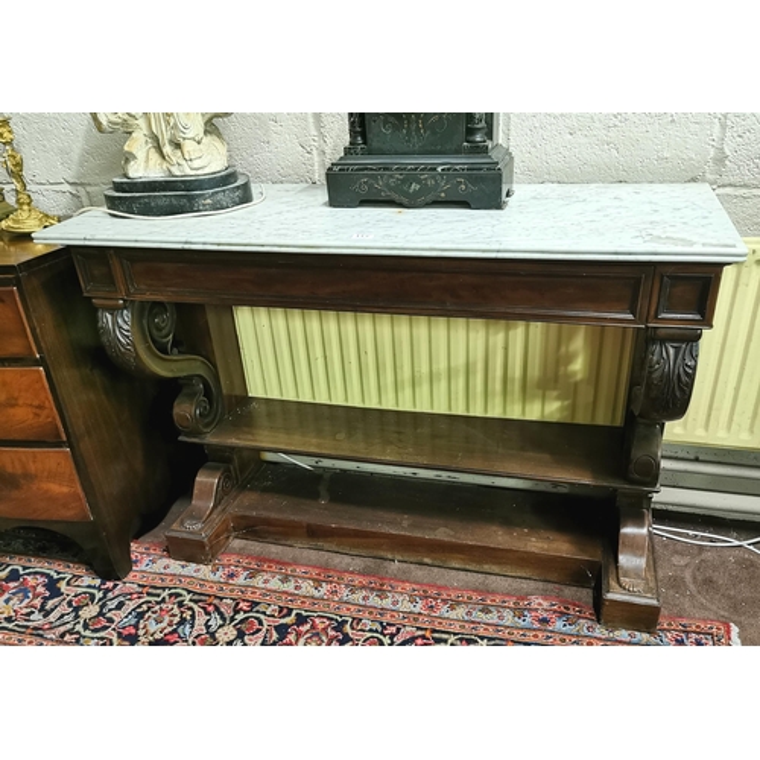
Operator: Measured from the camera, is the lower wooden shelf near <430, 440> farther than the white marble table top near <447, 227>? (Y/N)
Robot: Y
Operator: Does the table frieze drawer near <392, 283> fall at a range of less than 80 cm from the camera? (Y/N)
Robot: N
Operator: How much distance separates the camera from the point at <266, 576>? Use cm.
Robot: ~240.4 cm
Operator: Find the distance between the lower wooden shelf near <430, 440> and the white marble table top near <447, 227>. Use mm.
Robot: ~583 mm
